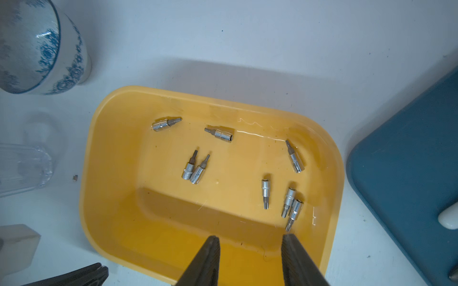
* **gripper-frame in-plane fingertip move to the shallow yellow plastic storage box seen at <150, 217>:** Left by 12.0 centimetres, down by 8.8 centimetres.
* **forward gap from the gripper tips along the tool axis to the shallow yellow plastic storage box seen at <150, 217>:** 9.2 centimetres.
